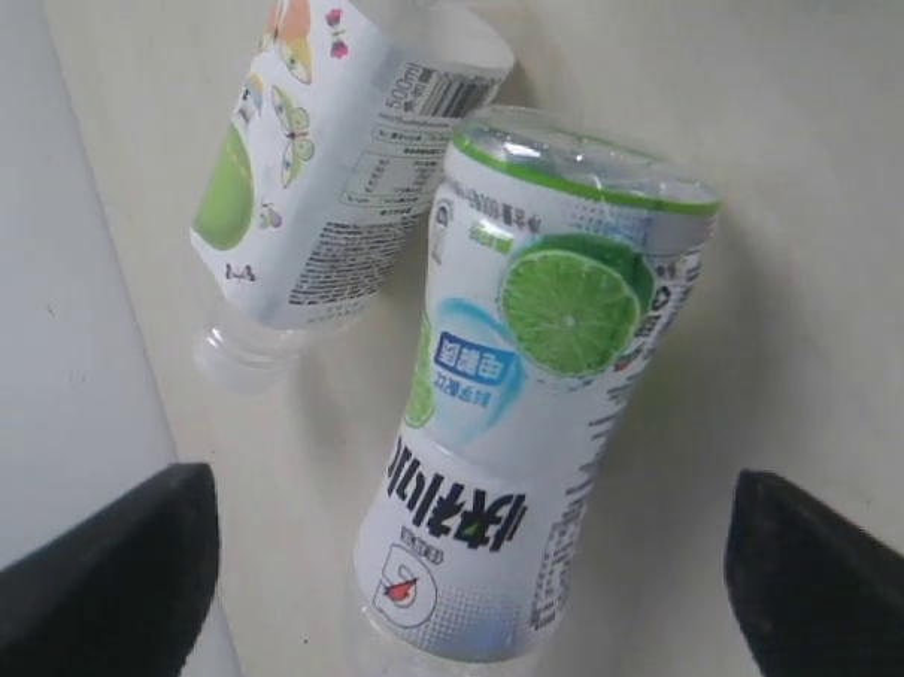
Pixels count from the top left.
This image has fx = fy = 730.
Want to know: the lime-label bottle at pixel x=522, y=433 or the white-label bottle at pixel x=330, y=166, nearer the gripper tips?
The lime-label bottle
